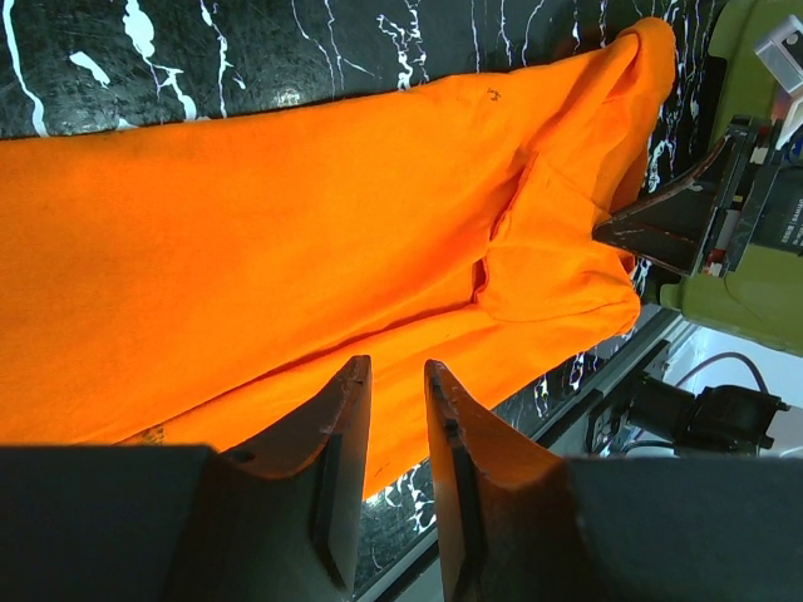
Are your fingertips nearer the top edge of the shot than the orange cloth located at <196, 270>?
No.
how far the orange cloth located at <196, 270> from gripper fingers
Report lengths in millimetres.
Around 87 millimeters, I'd say.
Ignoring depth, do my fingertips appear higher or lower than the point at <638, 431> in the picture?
In the picture, the fingertips appear higher than the point at <638, 431>.
